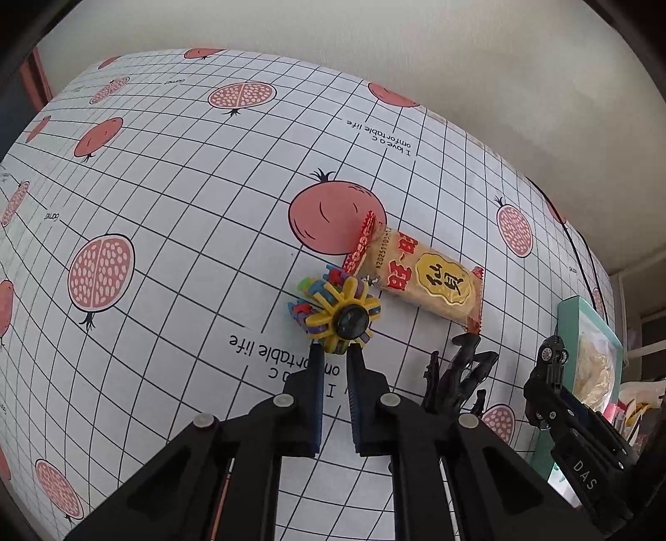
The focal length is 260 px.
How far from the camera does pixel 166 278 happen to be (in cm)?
13.9

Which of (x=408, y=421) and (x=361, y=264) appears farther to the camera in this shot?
(x=361, y=264)

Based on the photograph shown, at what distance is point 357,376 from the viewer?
0.09 meters

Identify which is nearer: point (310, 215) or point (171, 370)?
point (171, 370)

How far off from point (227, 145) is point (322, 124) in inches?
3.50

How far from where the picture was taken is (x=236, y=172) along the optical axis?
17.0 cm

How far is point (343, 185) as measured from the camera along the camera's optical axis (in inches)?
7.28

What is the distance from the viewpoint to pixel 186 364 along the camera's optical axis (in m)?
0.13

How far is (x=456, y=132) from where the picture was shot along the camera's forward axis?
0.808 feet

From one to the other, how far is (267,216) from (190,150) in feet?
0.33

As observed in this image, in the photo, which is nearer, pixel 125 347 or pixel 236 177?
pixel 125 347

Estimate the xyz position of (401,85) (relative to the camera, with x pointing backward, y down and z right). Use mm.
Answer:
(-288, -306, 107)

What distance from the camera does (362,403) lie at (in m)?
0.08

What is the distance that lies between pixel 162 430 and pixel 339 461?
0.11 metres

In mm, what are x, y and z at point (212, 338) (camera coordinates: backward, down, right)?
(-136, 30, -69)

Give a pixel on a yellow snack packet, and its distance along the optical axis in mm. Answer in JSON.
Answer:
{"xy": [421, 279], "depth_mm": 144}

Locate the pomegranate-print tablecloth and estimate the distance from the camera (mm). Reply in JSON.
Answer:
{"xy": [167, 187], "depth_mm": 155}

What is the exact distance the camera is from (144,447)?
0.10m

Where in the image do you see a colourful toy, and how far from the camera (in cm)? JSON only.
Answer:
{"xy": [339, 316], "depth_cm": 11.9}

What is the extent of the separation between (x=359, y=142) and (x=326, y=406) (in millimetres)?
212
